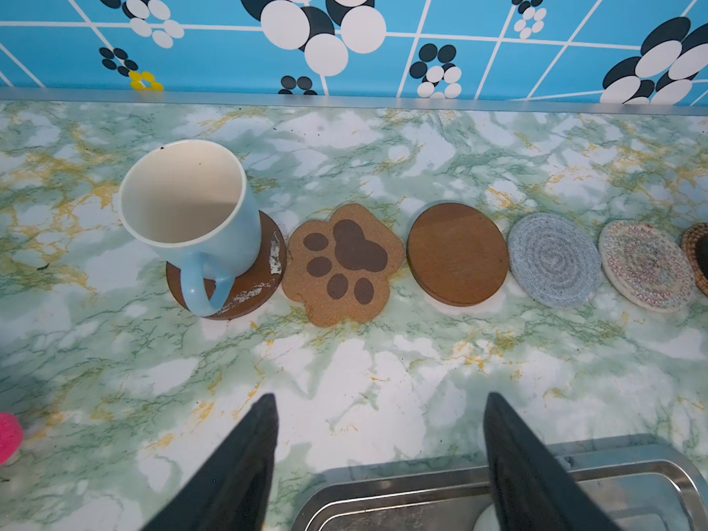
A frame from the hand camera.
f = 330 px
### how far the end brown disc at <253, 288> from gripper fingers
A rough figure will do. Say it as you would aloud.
twenty-five centimetres

